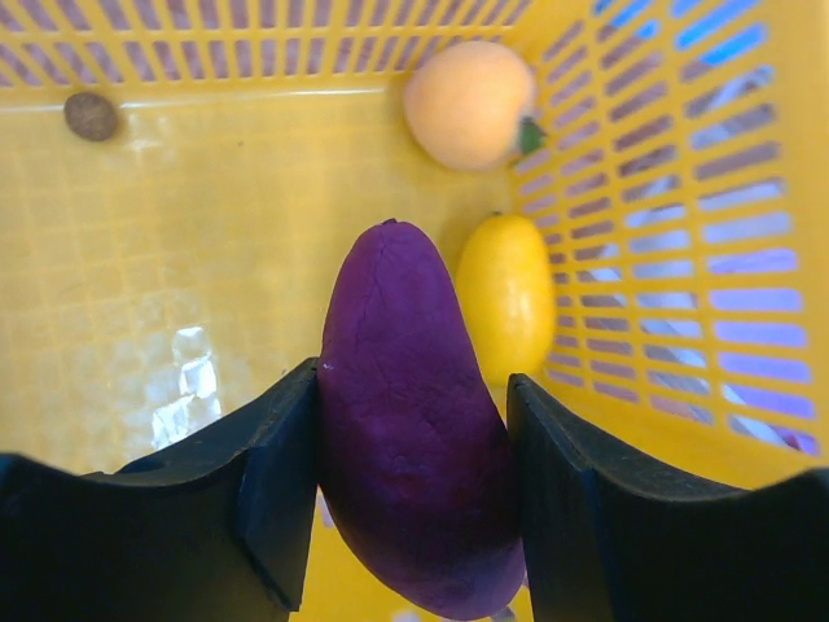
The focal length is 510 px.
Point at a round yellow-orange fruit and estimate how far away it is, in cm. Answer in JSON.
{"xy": [468, 100], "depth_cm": 30.6}
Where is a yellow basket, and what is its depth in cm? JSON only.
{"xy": [171, 252], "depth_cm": 32.6}
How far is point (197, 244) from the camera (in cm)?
33.1
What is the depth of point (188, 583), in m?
0.064
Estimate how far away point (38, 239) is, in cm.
30.5
